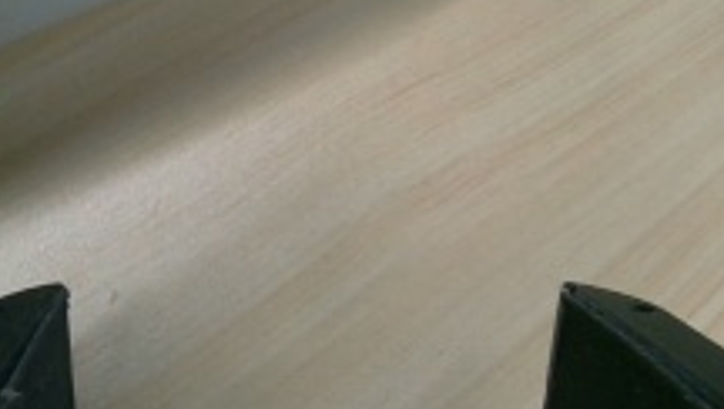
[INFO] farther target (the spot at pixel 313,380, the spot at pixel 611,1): The spot at pixel 611,1
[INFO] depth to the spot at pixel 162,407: 122 millimeters
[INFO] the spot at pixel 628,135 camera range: 189 millimeters
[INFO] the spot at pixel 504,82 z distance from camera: 176 millimeters
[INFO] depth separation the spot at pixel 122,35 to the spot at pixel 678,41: 68 millimeters
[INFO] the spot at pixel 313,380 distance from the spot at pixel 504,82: 83 millimeters
